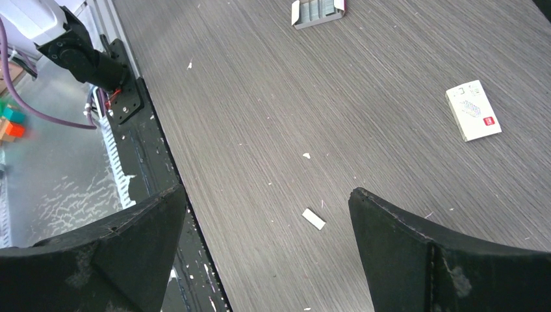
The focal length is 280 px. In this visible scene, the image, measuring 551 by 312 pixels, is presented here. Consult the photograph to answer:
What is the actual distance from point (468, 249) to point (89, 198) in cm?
61.4

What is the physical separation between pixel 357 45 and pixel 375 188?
0.189 metres

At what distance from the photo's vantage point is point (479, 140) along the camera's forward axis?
289 millimetres

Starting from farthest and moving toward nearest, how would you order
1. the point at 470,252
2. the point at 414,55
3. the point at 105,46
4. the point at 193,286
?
1. the point at 105,46
2. the point at 193,286
3. the point at 414,55
4. the point at 470,252

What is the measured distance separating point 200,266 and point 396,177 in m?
0.289

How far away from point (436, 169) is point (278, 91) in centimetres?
22.7

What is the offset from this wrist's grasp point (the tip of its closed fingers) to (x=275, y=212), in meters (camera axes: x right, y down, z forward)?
(0.007, 0.051, 0.221)

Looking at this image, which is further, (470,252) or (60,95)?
(60,95)

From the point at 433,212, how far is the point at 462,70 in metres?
0.161

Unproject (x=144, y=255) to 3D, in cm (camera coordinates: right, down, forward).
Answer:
(-4.7, 3.5, 10.3)

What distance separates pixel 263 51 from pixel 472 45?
269mm

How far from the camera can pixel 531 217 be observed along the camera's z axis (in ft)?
0.850

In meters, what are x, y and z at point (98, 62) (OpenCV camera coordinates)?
(-0.309, -0.172, 0.494)

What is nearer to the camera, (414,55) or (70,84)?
(414,55)

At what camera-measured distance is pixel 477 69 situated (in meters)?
0.303

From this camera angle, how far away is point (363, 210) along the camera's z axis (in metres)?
0.128

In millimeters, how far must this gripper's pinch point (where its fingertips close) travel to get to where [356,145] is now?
224

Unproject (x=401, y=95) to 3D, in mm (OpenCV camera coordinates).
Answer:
(153, -75, 332)

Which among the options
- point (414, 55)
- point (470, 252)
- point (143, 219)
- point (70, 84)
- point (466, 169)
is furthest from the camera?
point (70, 84)

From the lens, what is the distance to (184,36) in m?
0.519

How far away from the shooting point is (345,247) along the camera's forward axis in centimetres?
32.4

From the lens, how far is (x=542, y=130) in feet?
0.880

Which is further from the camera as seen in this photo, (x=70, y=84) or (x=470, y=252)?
(x=70, y=84)

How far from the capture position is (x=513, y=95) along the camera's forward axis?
284mm

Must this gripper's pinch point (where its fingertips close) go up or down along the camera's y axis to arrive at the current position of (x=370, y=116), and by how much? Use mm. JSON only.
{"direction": "up", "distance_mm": 71}

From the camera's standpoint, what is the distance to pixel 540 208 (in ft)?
0.845

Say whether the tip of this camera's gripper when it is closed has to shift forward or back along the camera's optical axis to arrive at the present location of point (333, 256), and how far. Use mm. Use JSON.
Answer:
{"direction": "forward", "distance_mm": 178}
